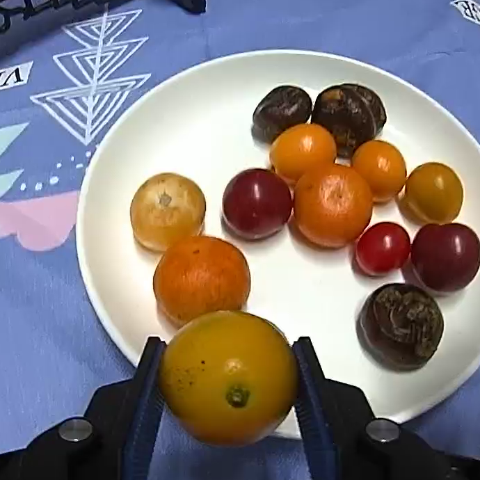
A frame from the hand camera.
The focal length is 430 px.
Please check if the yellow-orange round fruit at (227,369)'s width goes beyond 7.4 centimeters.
No
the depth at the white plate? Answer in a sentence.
The distance between the lens and the white plate is 28.0 centimeters.
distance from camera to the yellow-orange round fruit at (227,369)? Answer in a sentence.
From where the picture was taken, the yellow-orange round fruit at (227,369) is about 9.2 centimeters away.
